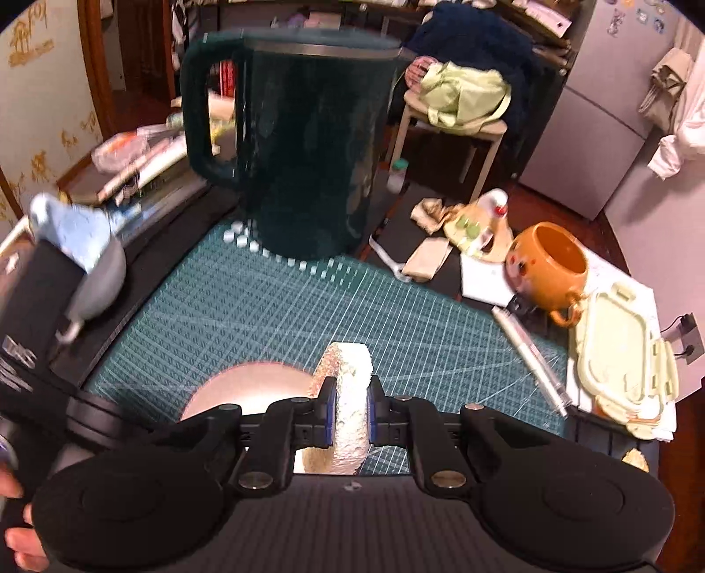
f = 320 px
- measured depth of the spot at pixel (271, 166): 27.6 cm.
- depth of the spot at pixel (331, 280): 34.6 cm.
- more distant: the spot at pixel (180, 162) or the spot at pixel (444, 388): The spot at pixel (180, 162).
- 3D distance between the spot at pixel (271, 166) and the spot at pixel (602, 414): 44.2 cm.
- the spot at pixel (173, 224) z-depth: 36.7 cm.
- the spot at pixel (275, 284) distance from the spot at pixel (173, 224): 17.5 cm.
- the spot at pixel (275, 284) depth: 33.4 cm.
